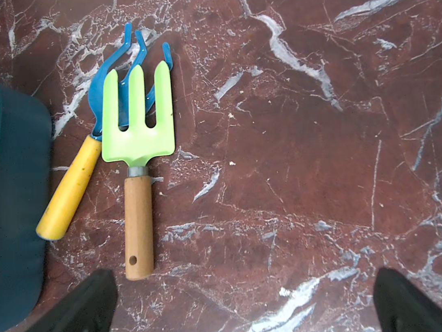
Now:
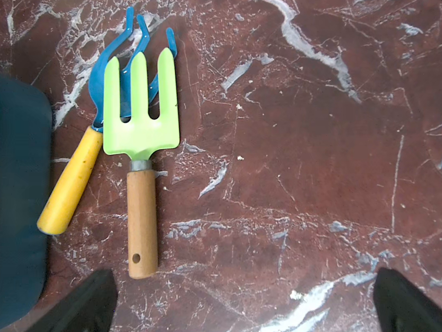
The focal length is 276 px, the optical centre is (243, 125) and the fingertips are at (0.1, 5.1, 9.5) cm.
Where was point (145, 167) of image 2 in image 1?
[142, 173]
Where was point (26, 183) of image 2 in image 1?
[26, 190]
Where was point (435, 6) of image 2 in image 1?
[407, 24]
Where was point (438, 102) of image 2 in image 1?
[411, 110]
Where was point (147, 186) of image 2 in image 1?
[144, 191]
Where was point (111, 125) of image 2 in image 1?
[109, 134]
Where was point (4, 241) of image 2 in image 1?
[3, 247]
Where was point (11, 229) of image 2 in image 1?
[11, 235]
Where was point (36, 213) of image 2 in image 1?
[36, 220]
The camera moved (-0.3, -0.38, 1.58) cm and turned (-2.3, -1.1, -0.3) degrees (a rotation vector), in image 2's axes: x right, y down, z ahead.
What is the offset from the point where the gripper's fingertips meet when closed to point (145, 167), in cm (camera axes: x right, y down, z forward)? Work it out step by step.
In image 1: (142, 173)
Lens distortion: small
Without the rotation = (142, 173) rotated by (2.3, 1.1, 0.3) degrees = (148, 161)
Shift in y = 161 - 167 = -6 px, too small to triangulate
Depth by eye ~ 23.9 cm
Right of the camera ~ -8.5 cm
Down from the camera ~ 3.4 cm
From the fingertips = (right, down, depth) - fingertips = (-8.5, 3.4, 23.9) - (0.1, 5.1, 9.5) = (-8.6, -1.7, 14.4) cm
Between the fingers? no
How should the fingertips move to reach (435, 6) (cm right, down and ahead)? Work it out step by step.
In image 1: (407, 24)
Lens distortion: small, but non-square pixels can throw off triangulation
Depth by eye ~ 19.5 cm
Right of the camera ~ 13.7 cm
Down from the camera ~ -7.9 cm
From the fingertips = (right, down, depth) - fingertips = (13.7, -7.9, 19.5) - (0.1, 5.1, 9.5) = (13.6, -13.0, 10.0) cm
Between the fingers? no
